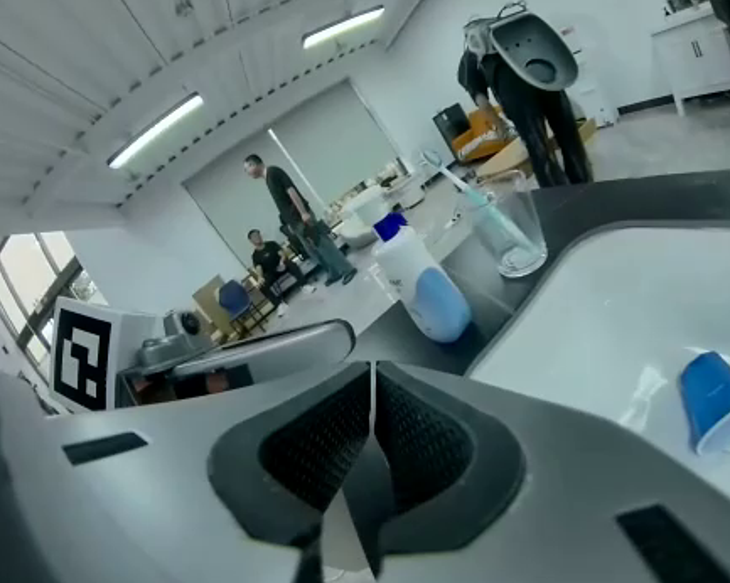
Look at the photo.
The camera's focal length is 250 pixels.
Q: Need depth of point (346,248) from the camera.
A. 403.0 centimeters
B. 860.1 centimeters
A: A
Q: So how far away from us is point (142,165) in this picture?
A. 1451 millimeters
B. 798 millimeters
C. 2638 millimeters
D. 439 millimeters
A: C
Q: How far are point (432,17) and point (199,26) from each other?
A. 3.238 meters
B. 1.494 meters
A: A
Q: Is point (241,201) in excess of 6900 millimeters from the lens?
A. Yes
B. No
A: B
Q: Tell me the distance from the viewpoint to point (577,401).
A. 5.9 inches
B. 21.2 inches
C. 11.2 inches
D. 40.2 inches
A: A
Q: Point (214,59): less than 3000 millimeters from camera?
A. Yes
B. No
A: A
